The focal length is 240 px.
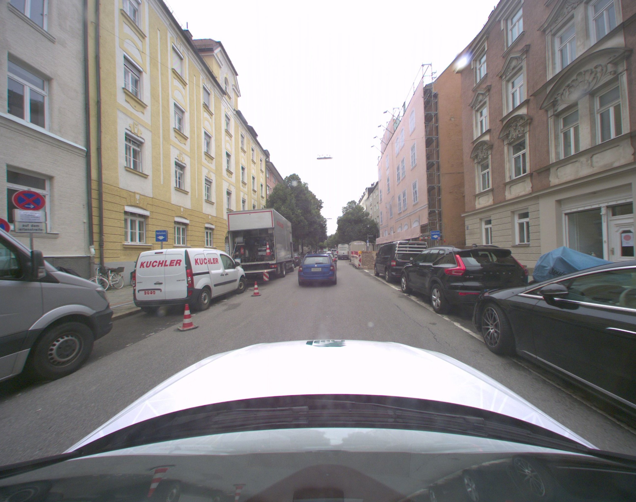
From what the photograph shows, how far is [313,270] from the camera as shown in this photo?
1008 centimetres

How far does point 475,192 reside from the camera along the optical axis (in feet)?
50.7

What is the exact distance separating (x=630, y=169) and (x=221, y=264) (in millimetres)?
13137

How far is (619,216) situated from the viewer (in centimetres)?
799

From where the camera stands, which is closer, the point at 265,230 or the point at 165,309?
the point at 165,309

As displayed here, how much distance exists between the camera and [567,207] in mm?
9616

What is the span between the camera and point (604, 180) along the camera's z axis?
8.09 metres

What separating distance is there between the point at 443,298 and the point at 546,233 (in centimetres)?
880

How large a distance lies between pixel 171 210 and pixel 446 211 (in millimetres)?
20376

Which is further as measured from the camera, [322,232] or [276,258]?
[322,232]

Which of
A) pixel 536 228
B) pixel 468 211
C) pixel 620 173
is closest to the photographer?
pixel 620 173

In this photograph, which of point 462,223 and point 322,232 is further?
point 322,232

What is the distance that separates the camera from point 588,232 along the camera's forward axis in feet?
32.1

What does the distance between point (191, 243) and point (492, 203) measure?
19531 millimetres

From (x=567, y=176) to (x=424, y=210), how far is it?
11273 mm

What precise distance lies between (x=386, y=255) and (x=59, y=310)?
11099 millimetres

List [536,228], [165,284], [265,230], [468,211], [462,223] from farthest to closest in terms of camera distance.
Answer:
[462,223]
[468,211]
[265,230]
[536,228]
[165,284]

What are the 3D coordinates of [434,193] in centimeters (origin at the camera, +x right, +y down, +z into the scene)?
(1013, -499, 2158)

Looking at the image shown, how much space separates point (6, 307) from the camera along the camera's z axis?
2.55 m

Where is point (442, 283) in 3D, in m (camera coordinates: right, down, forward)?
(2.74, 0.77, 5.44)

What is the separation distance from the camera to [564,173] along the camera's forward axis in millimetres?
9446

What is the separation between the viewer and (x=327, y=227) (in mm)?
45118

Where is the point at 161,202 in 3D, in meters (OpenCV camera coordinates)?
(-9.48, -2.73, 14.03)
